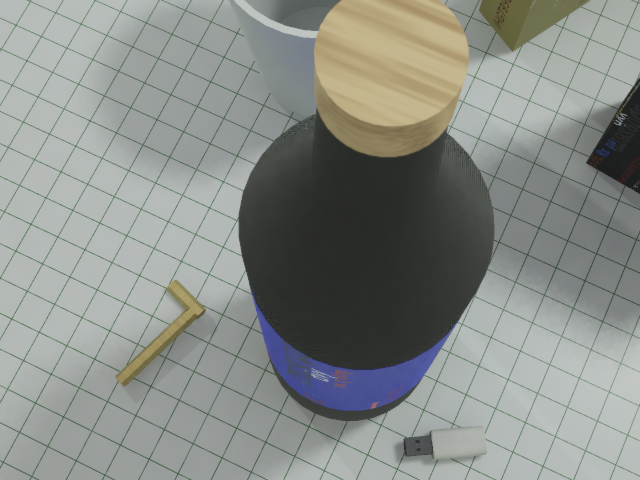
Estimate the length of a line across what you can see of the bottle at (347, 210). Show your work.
Physical span ≈ 7.4 cm
Endpoints: (238, 227), (487, 189)
Span in pixels = √((487 − 238)² + (227 − 189)²) = 252 px
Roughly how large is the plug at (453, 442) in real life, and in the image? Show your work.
Physical span ≈ 3.6 cm
Endpoints: (404, 447), (485, 440)
Span in pixels = √((485 − 404)² + (447 − 440)²) = 81 px
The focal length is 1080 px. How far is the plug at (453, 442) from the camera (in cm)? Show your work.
Depth = focal length × physical span ÷ span in pixels = 1080 × 3.6 ÷ 81 = 48.0 cm
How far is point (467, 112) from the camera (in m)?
0.529
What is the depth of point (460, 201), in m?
0.287
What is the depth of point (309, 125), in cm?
29.9
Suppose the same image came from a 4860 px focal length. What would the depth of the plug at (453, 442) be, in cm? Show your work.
Depth = focal length × physical span ÷ span in pixels = 4860 × 3.6 ÷ 81 = 216.0 cm
